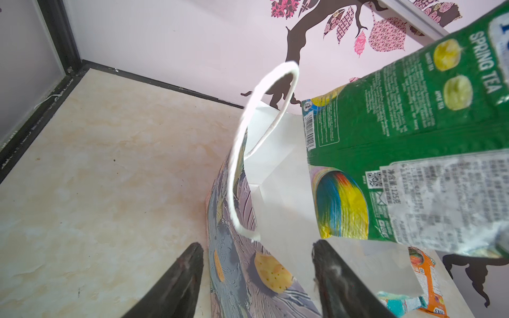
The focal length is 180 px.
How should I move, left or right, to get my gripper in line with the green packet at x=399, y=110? I'm going with right.
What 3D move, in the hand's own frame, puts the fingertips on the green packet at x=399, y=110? It's 9.6 cm right, 5.7 cm up and 5.4 cm forward.
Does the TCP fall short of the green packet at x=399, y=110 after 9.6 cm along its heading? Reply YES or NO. NO.
